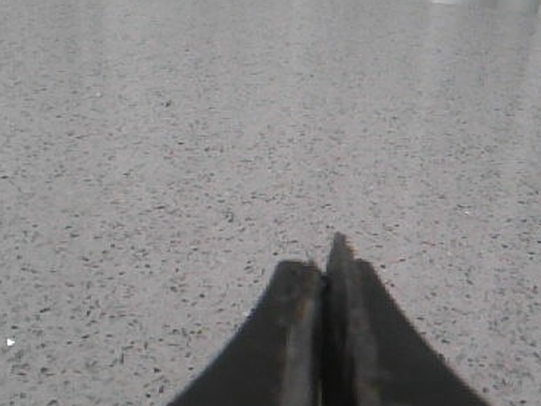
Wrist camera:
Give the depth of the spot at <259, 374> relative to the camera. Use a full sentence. The distance from the camera to the spot at <259, 374> comes out to 3.3 in.
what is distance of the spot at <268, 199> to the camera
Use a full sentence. The spot at <268, 199> appears at a camera distance of 12.2 in.
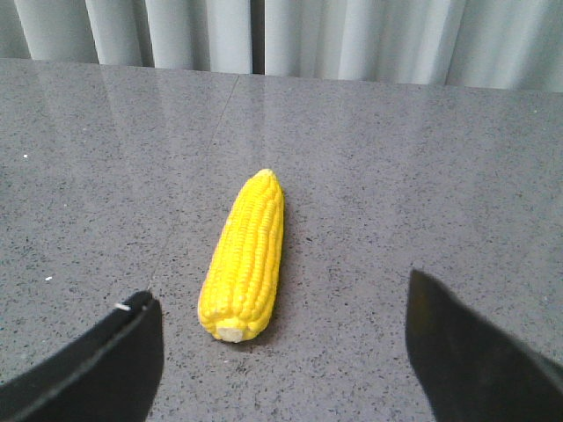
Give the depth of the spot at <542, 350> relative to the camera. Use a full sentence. The distance from the camera to the spot at <542, 350> comes out to 11.9 in.
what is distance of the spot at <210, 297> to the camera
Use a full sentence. The spot at <210, 297> appears at a camera distance of 11.1 in.
